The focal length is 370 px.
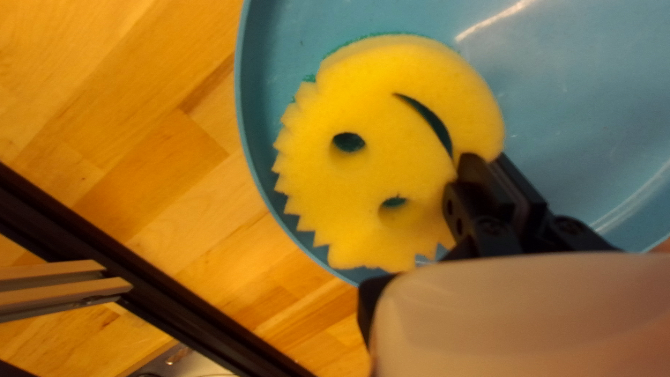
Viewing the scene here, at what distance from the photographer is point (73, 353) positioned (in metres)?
0.27

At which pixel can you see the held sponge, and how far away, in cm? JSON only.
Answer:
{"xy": [377, 161], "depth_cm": 15.2}

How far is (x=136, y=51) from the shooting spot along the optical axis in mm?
167

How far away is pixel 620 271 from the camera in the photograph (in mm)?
75

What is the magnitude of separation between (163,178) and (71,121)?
0.163 feet

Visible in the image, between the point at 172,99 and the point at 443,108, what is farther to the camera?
the point at 172,99

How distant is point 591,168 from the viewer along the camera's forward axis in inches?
8.08

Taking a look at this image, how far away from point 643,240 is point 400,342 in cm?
21.8

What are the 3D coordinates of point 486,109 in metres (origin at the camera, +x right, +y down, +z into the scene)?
(0.058, -0.029, 0.139)

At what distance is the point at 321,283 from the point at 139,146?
0.14 metres

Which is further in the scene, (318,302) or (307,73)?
(318,302)

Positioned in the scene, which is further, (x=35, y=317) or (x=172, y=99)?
(x=35, y=317)

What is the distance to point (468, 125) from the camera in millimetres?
142

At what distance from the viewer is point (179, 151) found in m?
0.19

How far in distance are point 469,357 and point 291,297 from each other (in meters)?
0.20

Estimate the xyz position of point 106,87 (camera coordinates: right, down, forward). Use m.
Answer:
(-0.106, -0.047, 0.175)

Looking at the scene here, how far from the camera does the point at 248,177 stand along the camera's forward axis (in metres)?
0.20

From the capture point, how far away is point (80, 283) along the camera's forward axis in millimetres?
189
